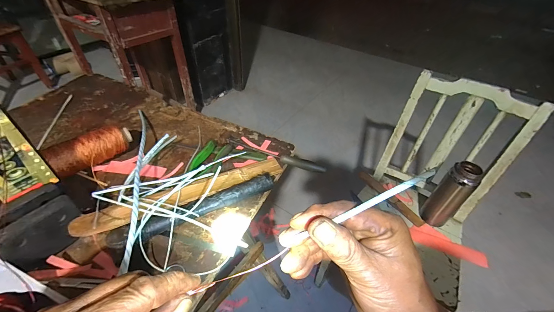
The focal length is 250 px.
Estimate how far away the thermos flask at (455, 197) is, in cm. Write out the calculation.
Endpoints: (475, 163), (426, 223)
True size: about 21.4 cm
Apparent size = sqrt((475 - 426)^2 + (223 - 163)^2) = 77 px
Depth = focal length * true size / apparent size = 250 * 21.4 / 77 = 69.5 cm
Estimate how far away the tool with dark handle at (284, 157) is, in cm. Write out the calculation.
Endpoints: (232, 139), (324, 172)
True size: about 22.7 cm
Apparent size = sqrt((324 - 232)^2 + (172 - 139)^2) = 98 px
Depth = focal length * true size / apparent size = 250 * 22.7 / 98 = 57.9 cm
